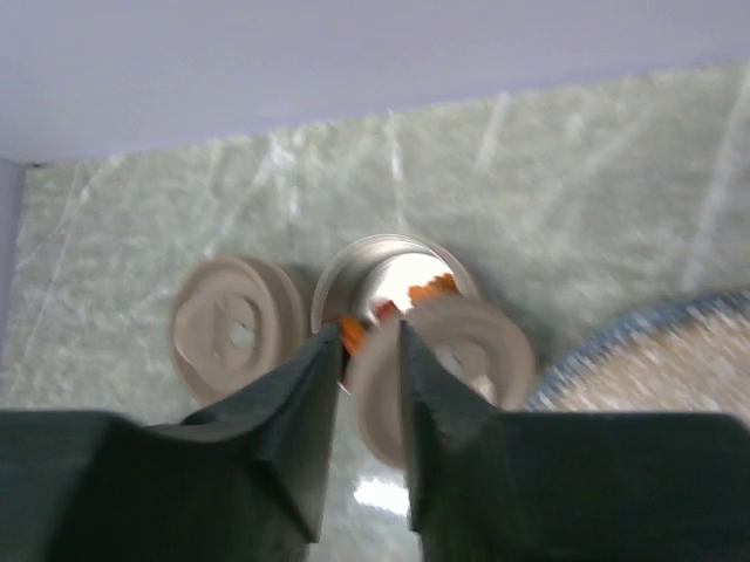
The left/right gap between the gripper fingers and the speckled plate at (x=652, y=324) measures 6.3 inches right.
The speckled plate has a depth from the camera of 10.5 inches.
